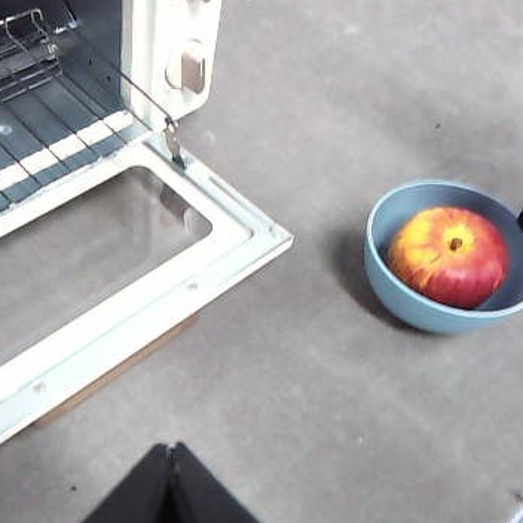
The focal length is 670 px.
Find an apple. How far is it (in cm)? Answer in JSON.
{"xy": [449, 254], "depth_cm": 45.4}
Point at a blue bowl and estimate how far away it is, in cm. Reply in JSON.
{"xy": [392, 210], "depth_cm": 48.7}
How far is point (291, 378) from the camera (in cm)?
46.1
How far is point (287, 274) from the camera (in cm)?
51.0
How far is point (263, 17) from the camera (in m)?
0.680
